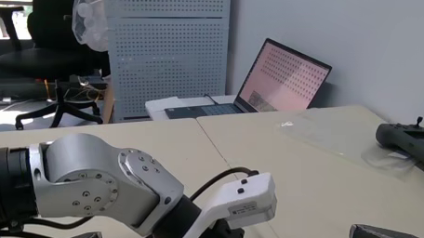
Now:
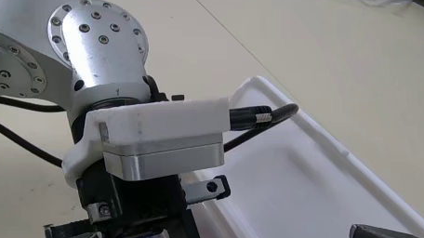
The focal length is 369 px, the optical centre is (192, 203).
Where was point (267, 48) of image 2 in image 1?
hidden
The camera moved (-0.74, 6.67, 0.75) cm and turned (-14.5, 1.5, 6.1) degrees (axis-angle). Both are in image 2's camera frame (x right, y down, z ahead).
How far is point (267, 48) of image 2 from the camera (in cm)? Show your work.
Match in image 1: hidden, so can't triangulate
Depth ~ 48.1 cm
